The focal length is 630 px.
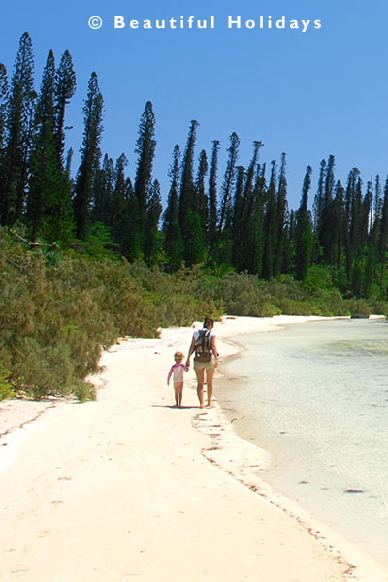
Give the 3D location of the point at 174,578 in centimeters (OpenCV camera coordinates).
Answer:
(-13, 192, 421)

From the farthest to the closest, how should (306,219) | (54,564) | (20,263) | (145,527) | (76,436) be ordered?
1. (306,219)
2. (20,263)
3. (76,436)
4. (145,527)
5. (54,564)

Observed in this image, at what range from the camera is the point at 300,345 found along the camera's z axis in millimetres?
23672

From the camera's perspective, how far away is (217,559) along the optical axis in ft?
14.9

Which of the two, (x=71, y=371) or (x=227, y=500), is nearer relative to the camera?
(x=227, y=500)

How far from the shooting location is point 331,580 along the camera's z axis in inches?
168

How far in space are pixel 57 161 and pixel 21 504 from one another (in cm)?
5027

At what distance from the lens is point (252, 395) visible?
12562 millimetres

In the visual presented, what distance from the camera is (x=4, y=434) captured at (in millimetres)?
7816

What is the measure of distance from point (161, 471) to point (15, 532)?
7.25 feet

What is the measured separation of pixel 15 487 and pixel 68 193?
43729 millimetres

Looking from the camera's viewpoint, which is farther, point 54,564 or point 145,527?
point 145,527

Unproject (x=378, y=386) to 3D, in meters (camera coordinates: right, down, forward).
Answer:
(4.03, 2.08, 13.77)

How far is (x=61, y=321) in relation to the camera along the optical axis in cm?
1333

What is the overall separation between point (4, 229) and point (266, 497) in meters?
13.1

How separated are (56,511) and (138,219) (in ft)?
170

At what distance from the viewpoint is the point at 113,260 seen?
5194cm

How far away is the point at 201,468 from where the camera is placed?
7094mm

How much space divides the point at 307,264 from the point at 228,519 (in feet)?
214

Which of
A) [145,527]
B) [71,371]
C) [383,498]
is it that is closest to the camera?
[145,527]

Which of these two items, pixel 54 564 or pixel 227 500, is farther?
pixel 227 500

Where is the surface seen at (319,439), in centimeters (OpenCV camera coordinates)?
(176, 209, 886)

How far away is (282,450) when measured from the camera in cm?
830
